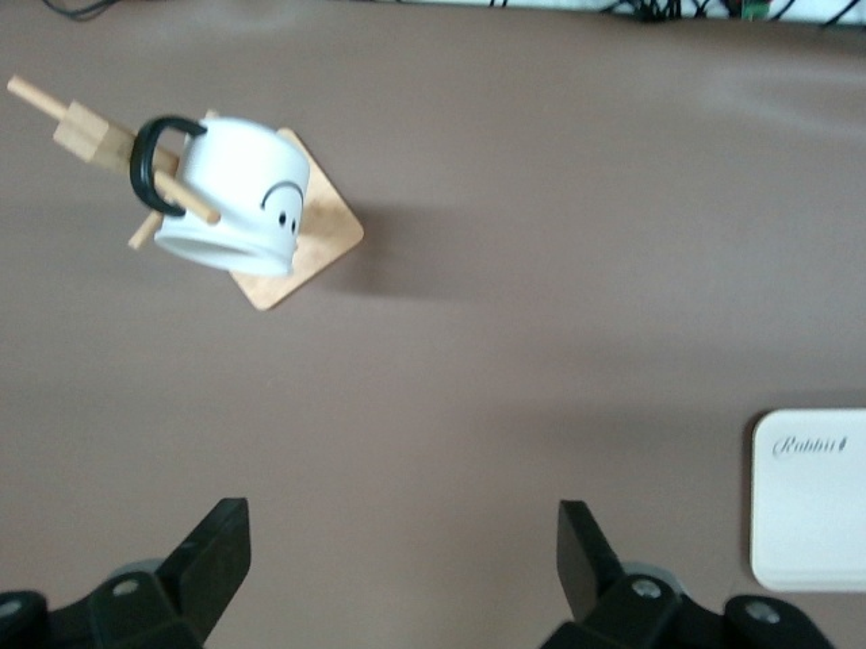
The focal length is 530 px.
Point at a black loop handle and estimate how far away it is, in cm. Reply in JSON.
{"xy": [149, 135], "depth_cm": 31.2}
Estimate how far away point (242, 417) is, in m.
0.647
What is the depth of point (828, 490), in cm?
62.7
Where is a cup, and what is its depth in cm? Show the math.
Position in the image: (238, 165)
Edge pixels: (130, 175), (301, 206)
Span in the image = √((301 - 130)² + (206 - 175)²) = 174 px
Physical span ≈ 10.7 cm
Depth = focal length · physical span / span in the image = 530 · 10.7 / 174 = 32.6 cm
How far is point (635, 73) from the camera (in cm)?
61.5
